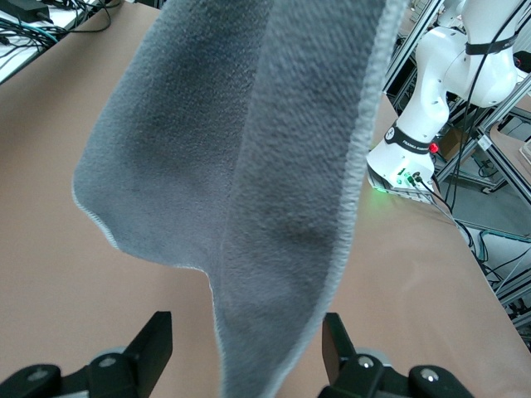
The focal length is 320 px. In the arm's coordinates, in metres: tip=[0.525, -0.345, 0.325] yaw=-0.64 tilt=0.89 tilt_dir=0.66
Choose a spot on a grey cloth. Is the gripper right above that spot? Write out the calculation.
Grey cloth: pixel (249, 166)
Going straight down, the gripper lands at: (247, 324)
Offset right in the picture: about -0.023 m
Offset up in the picture: about 0.018 m
Picture right, in the arm's axes = (cos(yaw), sin(yaw)) = (cos(-0.64), sin(-0.64)) = (0.802, -0.597)
Picture up, in the arm's axes = (-sin(yaw), cos(yaw)) = (0.597, 0.802)
Move = offset right * picture right + offset up * picture up = -0.023 * (0.802, -0.597) + 0.018 * (0.597, 0.802) = (-0.008, 0.028) m
Target = tip + move = (0.525, -0.345) + (-0.008, 0.028) = (0.517, -0.317) m
Distance to move = sqrt((-0.008)^2 + 0.028^2) = 0.029 m
Lined up (within 0.02 m)? 0.029 >= 0.02, so no
